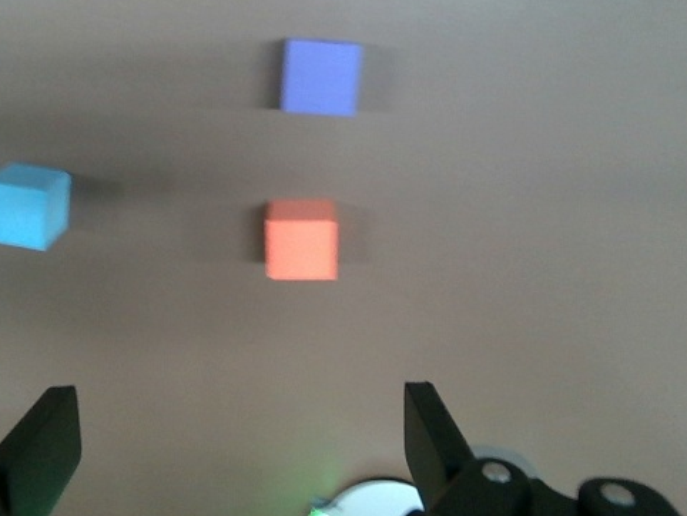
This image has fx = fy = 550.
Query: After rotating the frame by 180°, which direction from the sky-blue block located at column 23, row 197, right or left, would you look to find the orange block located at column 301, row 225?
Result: left
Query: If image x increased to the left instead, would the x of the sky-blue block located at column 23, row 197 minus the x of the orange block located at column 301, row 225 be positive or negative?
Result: positive
